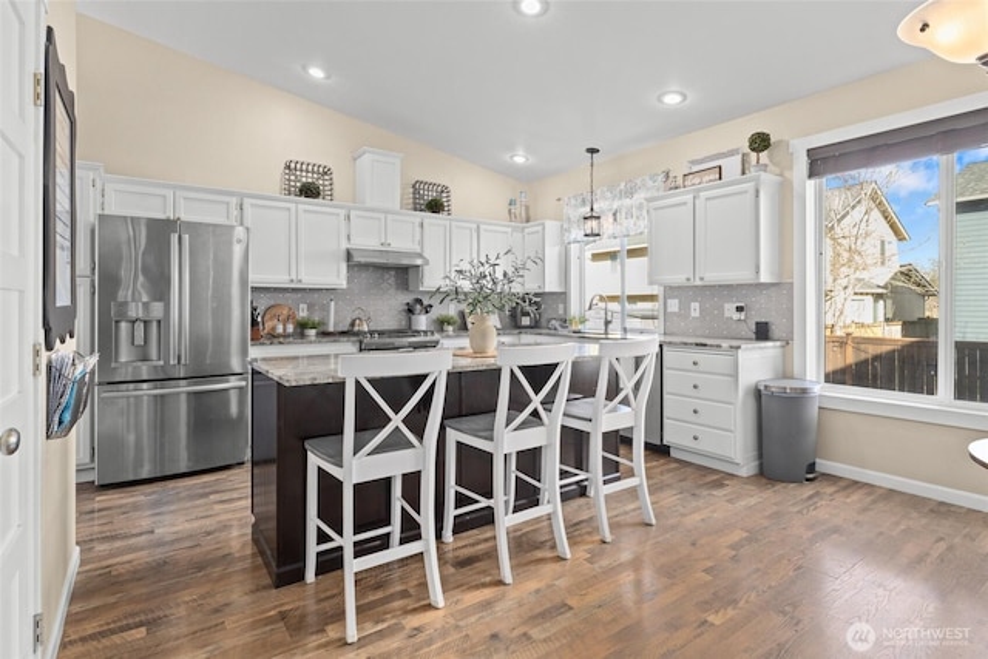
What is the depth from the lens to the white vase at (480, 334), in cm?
305.3
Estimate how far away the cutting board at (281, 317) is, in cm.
491.4
